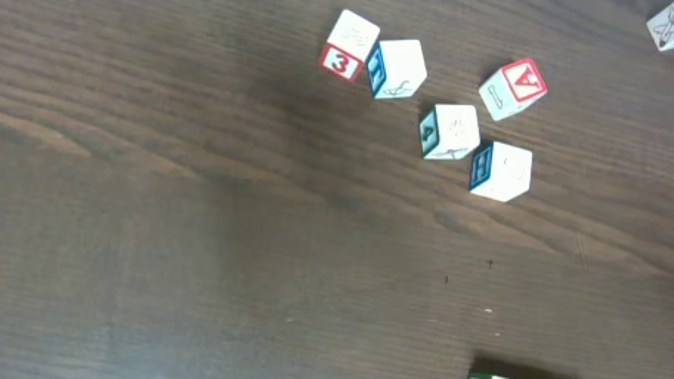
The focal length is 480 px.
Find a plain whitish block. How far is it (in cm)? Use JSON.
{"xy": [395, 62], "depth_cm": 32.5}
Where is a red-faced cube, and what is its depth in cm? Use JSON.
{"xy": [355, 33], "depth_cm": 32.3}
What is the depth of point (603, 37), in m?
0.39
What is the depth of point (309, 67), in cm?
34.7
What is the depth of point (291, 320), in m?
0.31
